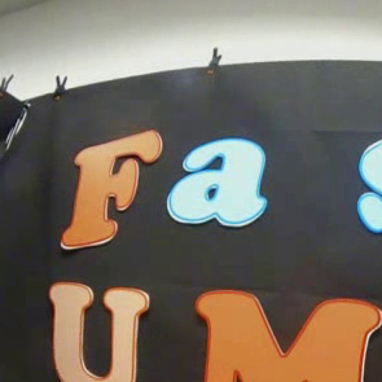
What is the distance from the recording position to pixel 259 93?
1069 mm

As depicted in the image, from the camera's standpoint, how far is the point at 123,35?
7.262 feet

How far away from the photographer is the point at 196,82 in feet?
3.99

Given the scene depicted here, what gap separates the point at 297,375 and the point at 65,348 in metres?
0.60

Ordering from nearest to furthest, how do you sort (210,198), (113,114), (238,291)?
(238,291) < (210,198) < (113,114)

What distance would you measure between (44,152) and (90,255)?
0.52m

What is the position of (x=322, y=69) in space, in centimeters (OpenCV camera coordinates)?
(31.2, -37.9, 105.1)

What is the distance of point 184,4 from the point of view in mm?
2228

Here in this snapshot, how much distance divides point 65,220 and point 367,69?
35.97 inches

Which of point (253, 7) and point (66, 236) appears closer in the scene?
point (66, 236)

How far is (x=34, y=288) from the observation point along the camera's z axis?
3.665ft

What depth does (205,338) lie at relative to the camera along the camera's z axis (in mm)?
814

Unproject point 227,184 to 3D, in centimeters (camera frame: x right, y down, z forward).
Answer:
(8.0, -1.6, 96.1)

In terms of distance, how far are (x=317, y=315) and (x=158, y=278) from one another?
0.37 m

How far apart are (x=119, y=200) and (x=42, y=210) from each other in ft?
1.02

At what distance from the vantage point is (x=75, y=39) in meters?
2.33

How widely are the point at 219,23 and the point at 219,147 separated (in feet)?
4.47

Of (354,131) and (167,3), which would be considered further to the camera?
(167,3)

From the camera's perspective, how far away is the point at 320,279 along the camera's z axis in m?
0.76

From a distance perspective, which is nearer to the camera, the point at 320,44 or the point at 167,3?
the point at 320,44

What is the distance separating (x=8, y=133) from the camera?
59.99 inches

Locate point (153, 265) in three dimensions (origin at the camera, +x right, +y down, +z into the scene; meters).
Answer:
(-0.088, 0.188, 0.957)

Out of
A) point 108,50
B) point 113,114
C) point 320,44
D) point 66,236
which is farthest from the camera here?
point 108,50
